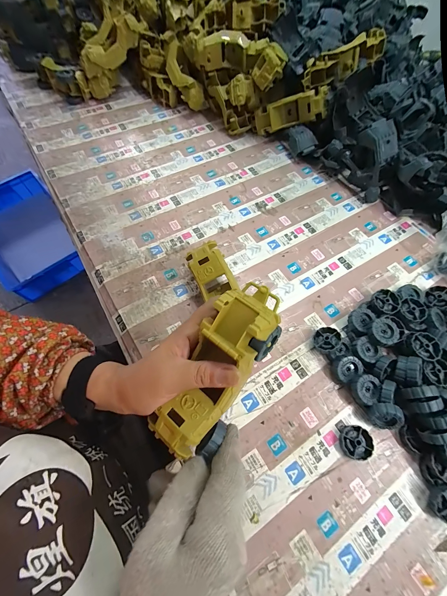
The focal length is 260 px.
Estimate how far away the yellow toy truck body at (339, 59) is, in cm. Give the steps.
Opposite edges: (302, 82), (386, 39)
Actual span ~ 19.6 cm
Apparent span = sqrt((386 - 302)**2 + (82 - 39)**2) = 94 px
Distance from the camera = focal length * actual span / apparent span = 260 * 19.6 / 94 = 54.2 cm
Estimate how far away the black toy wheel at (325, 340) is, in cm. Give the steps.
Opposite edges: (312, 339), (341, 339)
Actual span ~ 4.2 cm
Apparent span = 341 - 312 = 29 px
Distance from the camera = focal length * actual span / apparent span = 260 * 4.2 / 29 = 37.7 cm
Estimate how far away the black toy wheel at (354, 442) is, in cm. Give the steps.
Opposite edges: (338, 442), (373, 442)
Actual span ~ 4.4 cm
Apparent span = 373 - 338 = 35 px
Distance from the camera = focal length * actual span / apparent span = 260 * 4.4 / 35 = 32.7 cm
